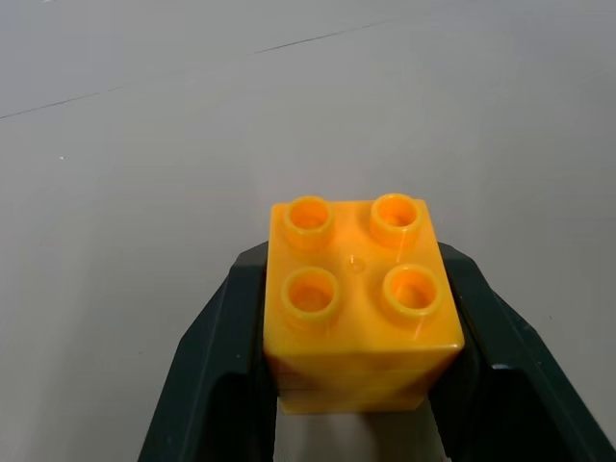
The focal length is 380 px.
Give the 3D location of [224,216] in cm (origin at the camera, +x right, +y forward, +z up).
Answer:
(-2.7, 12.3, 0.5)

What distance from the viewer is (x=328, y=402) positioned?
80mm

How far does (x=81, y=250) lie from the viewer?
116 millimetres

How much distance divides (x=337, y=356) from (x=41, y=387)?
7.7 centimetres

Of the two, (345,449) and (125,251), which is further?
(125,251)

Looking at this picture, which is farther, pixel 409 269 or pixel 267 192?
pixel 267 192

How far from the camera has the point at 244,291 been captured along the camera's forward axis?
0.222 feet

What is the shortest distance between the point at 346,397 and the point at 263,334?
2.6 cm

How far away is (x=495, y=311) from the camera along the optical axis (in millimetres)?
63

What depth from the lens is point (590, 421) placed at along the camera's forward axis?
53 millimetres

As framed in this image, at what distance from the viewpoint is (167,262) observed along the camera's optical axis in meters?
0.112

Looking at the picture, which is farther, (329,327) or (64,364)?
(64,364)

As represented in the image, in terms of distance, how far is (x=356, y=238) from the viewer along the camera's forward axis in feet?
0.239

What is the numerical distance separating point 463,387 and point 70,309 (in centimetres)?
10.0

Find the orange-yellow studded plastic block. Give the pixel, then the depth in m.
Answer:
[358, 300], 0.065 m

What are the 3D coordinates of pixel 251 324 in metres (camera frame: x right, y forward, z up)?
(-0.009, 0.061, -0.015)

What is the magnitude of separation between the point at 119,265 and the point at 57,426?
0.145ft

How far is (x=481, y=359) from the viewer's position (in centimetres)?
5.8
